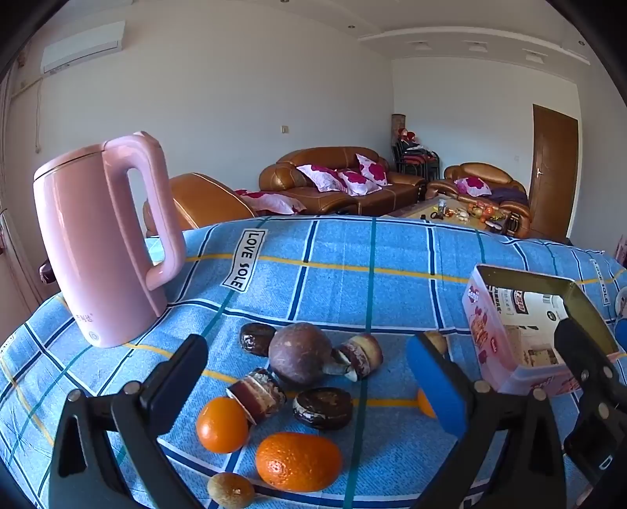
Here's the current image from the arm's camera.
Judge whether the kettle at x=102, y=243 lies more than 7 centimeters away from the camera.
Yep.
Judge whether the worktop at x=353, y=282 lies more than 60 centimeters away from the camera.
Nope.
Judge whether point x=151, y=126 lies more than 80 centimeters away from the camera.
Yep.
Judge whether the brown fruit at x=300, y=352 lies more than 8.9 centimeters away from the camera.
Yep.
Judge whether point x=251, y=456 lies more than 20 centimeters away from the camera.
Nope.
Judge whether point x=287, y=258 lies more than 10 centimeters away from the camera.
Yep.
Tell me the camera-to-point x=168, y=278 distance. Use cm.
About 22.9 centimeters.
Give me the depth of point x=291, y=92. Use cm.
About 223.3 centimeters.
